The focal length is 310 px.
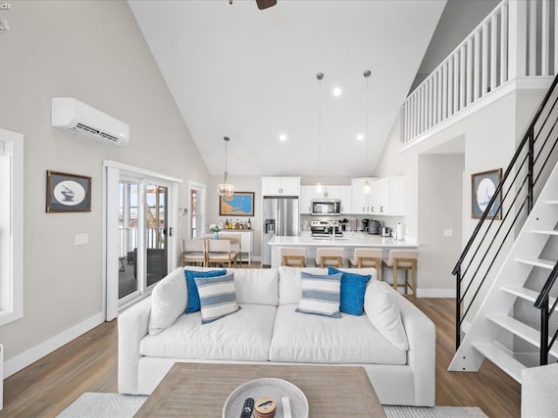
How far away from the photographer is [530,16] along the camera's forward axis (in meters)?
2.83

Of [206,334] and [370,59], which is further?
[370,59]

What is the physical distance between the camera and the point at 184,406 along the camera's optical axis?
1.49 metres

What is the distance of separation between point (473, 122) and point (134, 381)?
4.18m

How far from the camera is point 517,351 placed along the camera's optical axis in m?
2.76

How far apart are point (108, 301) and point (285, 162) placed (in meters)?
4.80

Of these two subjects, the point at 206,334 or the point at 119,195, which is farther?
the point at 119,195

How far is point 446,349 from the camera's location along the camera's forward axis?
10.1 feet

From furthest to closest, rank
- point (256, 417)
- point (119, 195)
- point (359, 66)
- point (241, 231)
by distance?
point (241, 231), point (359, 66), point (119, 195), point (256, 417)

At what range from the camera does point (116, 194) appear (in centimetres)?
392

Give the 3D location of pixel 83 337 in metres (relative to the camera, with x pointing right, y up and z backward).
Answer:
(-2.10, -1.39, -3.37)

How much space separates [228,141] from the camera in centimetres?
681

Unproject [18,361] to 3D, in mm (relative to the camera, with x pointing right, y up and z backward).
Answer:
(-2206, -1295, -2655)

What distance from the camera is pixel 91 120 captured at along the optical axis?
320 cm

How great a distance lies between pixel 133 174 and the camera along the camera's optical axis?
450 centimetres

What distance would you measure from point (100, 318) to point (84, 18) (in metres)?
3.41

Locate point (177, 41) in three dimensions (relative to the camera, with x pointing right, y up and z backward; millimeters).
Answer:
(-1531, 2548, -4703)

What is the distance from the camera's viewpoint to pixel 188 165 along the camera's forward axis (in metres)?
6.53

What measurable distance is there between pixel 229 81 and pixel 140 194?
8.05 ft

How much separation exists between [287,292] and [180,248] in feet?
12.1

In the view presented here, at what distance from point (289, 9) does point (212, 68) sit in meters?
1.62

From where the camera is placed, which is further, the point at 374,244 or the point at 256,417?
the point at 374,244

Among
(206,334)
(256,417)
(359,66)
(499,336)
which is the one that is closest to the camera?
(256,417)
